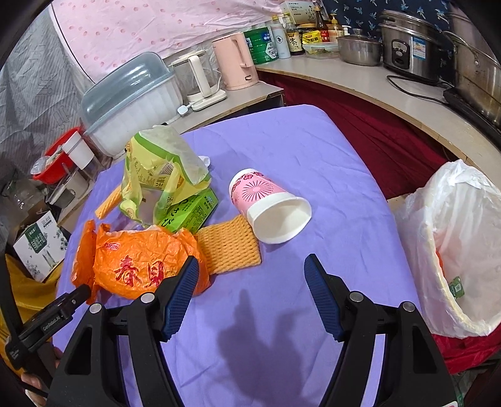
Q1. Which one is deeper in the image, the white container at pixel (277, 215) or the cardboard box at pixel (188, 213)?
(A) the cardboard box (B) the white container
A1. (A)

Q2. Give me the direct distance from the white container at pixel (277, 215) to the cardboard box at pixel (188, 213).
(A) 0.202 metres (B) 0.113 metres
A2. (B)

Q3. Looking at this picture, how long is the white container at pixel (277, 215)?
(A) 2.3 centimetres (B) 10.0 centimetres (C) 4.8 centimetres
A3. (B)

